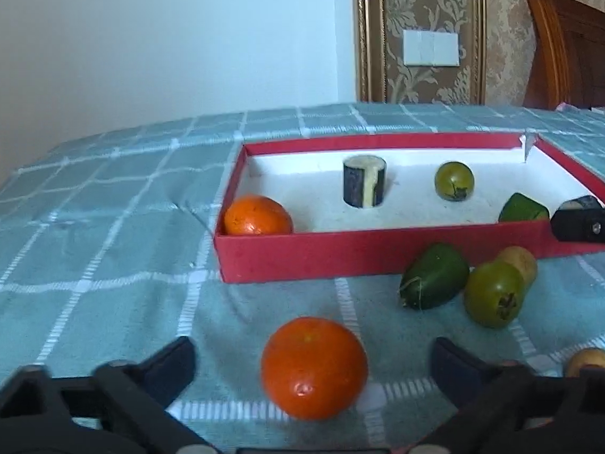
1. width of the avocado at column 435, row 279, in mm? A rough figure will do. Reply in plain English.
Close to 29 millimeters.
2. From where this photo was taken, how far away is the avocado at column 435, row 279, in mm? A rough figure will do. Reply in plain English.
I'd say 200 millimeters.
